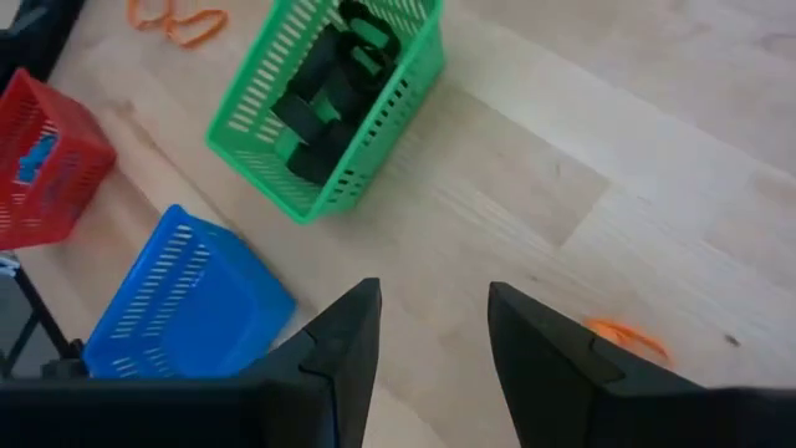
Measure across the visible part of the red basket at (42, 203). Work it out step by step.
Real span ≈ 15.1 cm
Edge pixels: (57, 92), (57, 240)
Span in the image = 240 - 92 = 148 px
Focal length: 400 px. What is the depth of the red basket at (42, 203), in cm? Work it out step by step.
Depth = focal length * real span / span in the image = 400 * 15.1 / 148 = 40.8 cm
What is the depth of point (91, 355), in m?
0.310
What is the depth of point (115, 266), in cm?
39.4
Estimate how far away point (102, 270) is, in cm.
40.1
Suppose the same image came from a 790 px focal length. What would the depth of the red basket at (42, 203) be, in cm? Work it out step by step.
Depth = focal length * real span / span in the image = 790 * 15.1 / 148 = 80.6 cm
